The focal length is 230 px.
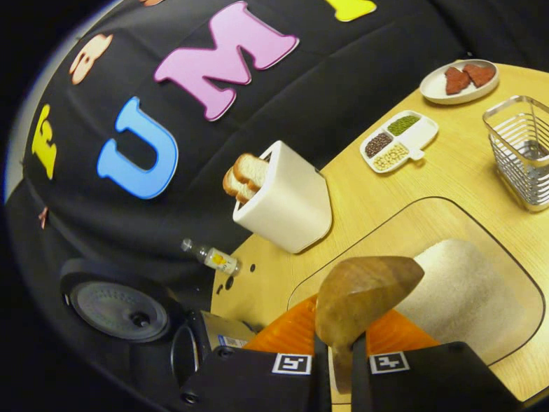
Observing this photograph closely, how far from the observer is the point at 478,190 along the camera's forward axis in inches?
7.82

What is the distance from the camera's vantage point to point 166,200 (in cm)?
72.6

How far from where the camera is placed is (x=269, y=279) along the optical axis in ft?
1.61

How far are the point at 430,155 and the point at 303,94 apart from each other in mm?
422

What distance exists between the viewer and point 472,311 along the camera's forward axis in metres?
0.13

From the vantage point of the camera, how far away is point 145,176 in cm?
66.5

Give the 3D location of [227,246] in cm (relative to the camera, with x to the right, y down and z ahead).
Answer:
(-18.0, 16.6, 81.3)

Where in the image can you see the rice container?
(484, 288)

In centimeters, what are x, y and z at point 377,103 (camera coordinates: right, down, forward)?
(30.3, -36.8, 58.3)

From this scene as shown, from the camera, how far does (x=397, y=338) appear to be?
0.240 feet

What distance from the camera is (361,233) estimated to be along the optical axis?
0.34 meters

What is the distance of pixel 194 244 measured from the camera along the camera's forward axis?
0.63 m

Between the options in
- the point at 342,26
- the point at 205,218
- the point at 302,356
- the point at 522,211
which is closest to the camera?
the point at 302,356

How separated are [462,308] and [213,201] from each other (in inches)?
29.30

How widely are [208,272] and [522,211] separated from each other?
90.6 centimetres

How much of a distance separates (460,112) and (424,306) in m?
0.39

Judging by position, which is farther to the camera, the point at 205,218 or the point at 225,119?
the point at 205,218

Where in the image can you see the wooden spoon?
(364, 296)

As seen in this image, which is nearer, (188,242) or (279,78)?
(279,78)
